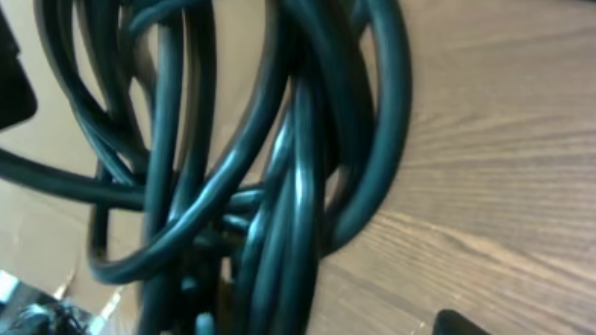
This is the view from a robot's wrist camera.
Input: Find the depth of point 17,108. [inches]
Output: approximately 5.9 inches
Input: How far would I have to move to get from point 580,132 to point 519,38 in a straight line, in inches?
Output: approximately 5.8 inches
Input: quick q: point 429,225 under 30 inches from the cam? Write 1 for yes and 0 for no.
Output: 1
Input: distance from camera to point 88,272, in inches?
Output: approximately 37.1 inches
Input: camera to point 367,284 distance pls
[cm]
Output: approximately 47.7 centimetres
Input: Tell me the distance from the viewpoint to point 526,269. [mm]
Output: approximately 368 millimetres
